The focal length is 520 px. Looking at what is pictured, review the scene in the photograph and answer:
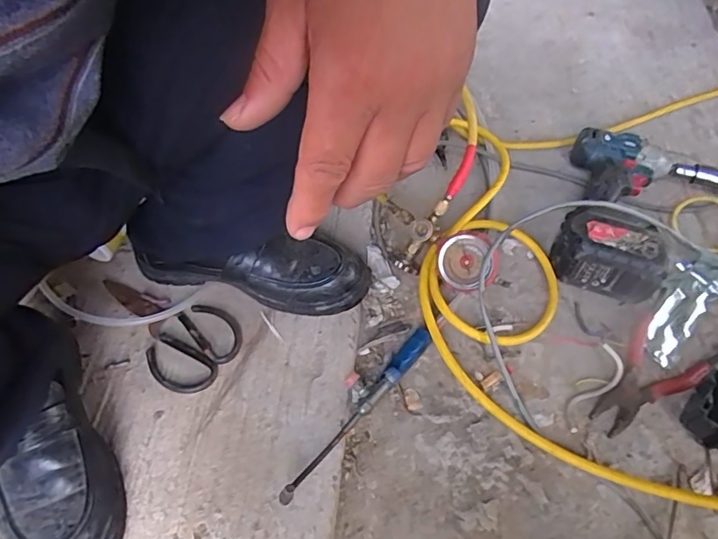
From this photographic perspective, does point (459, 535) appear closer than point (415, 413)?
Yes

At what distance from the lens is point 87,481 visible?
1.555 feet

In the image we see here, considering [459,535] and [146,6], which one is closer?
[146,6]

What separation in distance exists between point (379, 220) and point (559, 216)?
246 mm

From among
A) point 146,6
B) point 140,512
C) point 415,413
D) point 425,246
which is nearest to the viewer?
point 146,6

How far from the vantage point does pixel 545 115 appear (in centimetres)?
84.1

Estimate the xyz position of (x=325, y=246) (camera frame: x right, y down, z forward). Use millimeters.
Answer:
(-40, -28, 612)

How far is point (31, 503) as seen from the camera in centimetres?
46.5

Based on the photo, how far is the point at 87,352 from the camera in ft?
1.98

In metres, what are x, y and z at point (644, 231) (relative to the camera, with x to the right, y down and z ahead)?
(0.341, -0.045, 0.614)

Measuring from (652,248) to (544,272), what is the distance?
0.411 feet

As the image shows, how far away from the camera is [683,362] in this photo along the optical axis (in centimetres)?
60.1

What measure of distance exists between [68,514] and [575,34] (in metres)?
1.07

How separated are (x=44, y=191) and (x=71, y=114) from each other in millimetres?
129

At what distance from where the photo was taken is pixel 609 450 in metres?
0.55

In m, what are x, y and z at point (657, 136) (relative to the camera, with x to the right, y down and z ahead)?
(0.480, -0.214, 0.831)

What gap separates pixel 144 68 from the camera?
37.1 cm

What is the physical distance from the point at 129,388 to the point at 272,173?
30.3 cm

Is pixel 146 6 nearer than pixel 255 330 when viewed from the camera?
Yes

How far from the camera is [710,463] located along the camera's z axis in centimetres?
54.0

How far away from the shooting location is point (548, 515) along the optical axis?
1.681 ft

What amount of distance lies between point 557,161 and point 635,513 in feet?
1.61

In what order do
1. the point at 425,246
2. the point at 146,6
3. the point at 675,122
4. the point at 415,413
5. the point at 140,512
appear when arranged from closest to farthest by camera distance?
the point at 146,6
the point at 140,512
the point at 415,413
the point at 425,246
the point at 675,122
